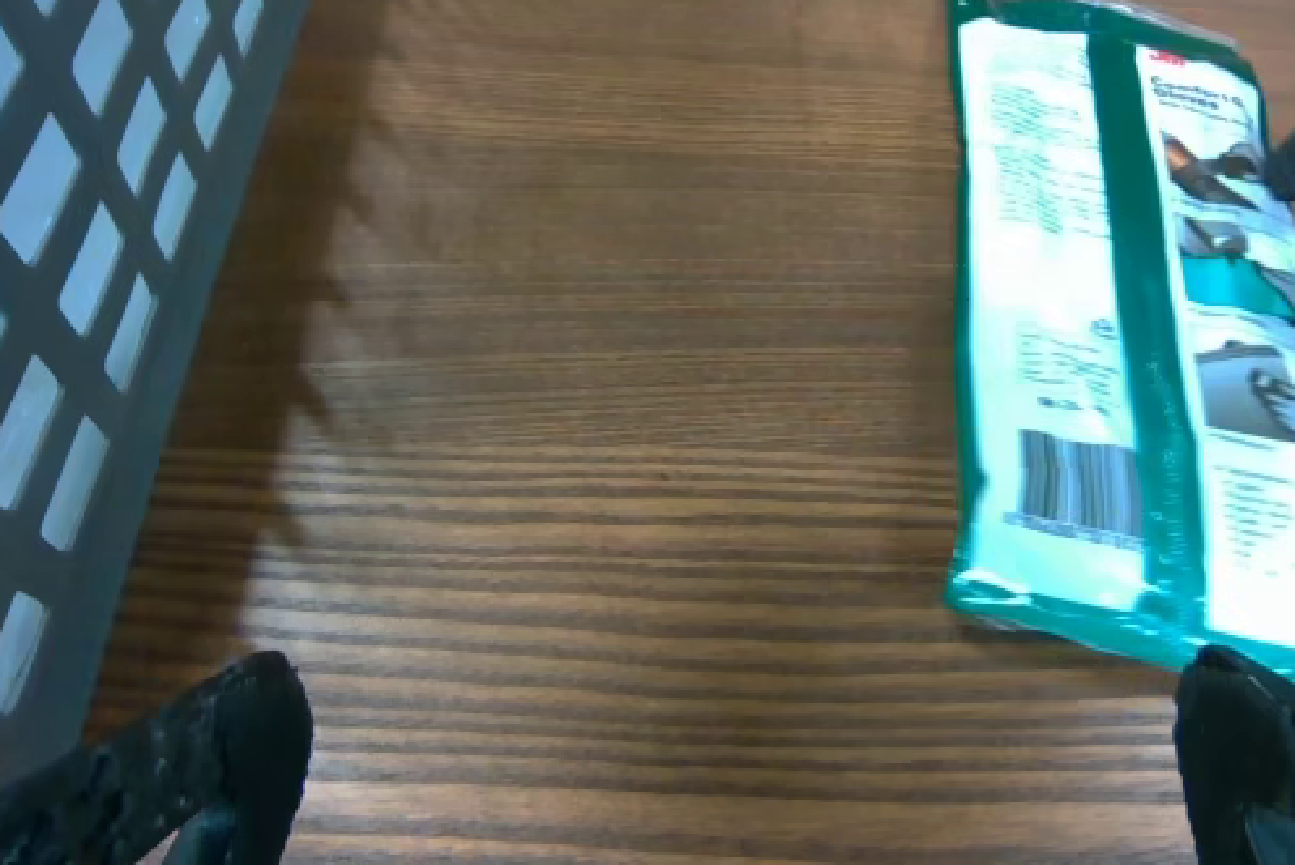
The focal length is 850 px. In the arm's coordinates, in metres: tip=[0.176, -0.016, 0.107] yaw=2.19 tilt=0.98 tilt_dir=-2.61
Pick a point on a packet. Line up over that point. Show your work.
Packet: pixel (1176, 526)
Going straight down, the gripper lands at: (677, 793)
Offset right in the image ≈ 0.135 m
Offset up in the image ≈ 0.069 m
Image right, in the arm's axes = (cos(yaw), sin(yaw)) = (cos(2.19), sin(2.19)) = (-0.580, 0.814)
Image up, in the arm's axes = (-sin(yaw), cos(yaw)) = (-0.814, -0.580)
Move = offset right × image right + offset up × image up = 0.135 × (-0.580, 0.814) + 0.069 × (-0.814, -0.580) = (-0.134, 0.070) m
Target = tip + move = (0.176, -0.016) + (-0.134, 0.070) = (0.042, 0.054) m
Length of the move = √((-0.134)² + 0.070²) = 0.151 m
Lined up to begin with (within 0.02 m)? 0.151 ≥ 0.02, so no
